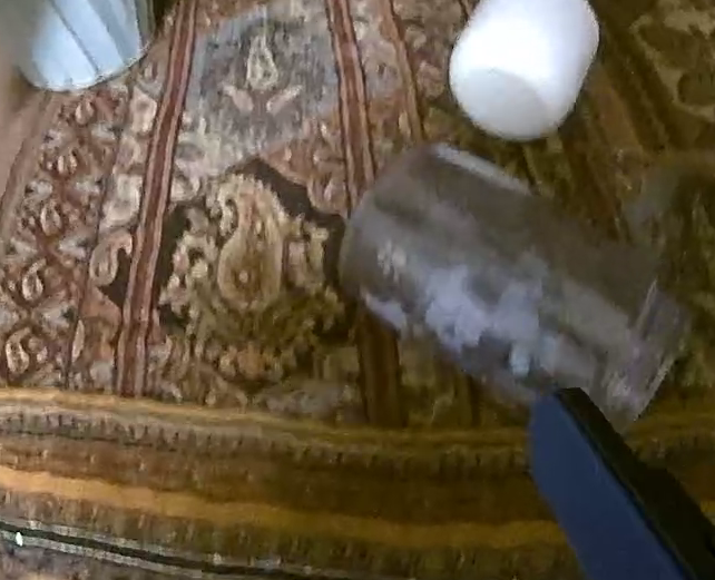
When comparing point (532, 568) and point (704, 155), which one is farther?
point (704, 155)

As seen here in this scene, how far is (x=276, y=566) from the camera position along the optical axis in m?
0.23

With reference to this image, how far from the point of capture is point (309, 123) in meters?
0.35

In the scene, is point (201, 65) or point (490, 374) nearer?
point (490, 374)

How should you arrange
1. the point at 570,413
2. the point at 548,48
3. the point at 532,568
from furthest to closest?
1. the point at 548,48
2. the point at 532,568
3. the point at 570,413

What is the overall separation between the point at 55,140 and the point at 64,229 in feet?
0.24

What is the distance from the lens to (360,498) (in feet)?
0.81

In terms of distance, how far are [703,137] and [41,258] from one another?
359 mm

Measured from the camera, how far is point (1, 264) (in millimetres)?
309

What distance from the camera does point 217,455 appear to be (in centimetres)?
25.7

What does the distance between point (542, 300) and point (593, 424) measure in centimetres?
13.3

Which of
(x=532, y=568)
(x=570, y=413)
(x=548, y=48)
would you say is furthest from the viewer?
(x=548, y=48)

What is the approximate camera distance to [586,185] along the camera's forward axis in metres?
0.33

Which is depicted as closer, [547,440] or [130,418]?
[547,440]

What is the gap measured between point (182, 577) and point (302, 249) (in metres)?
0.15

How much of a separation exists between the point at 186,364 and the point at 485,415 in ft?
0.41

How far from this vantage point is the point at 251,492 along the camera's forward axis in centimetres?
24.9

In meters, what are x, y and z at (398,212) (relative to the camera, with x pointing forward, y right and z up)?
(0.244, 0.015, 0.028)

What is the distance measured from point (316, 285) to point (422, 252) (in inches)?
2.88

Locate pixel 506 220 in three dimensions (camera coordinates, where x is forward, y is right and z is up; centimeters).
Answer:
(23.3, 5.2, 2.3)

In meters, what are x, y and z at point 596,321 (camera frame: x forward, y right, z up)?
(0.228, 0.084, -0.012)

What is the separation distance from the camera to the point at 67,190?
1.100 feet

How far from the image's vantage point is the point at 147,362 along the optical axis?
0.915ft
